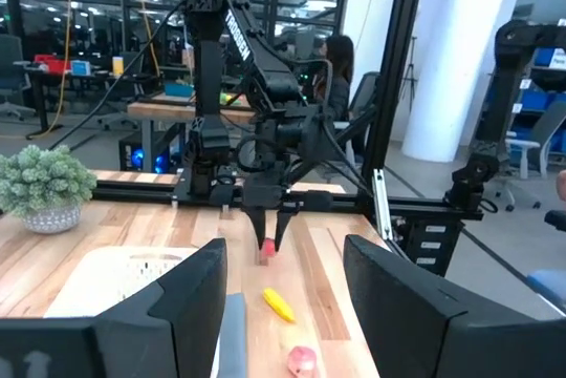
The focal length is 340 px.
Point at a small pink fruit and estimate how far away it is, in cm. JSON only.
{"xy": [302, 360], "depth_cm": 34.9}
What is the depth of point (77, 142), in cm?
409.2
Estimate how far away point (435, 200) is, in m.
0.82
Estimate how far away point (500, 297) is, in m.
1.96
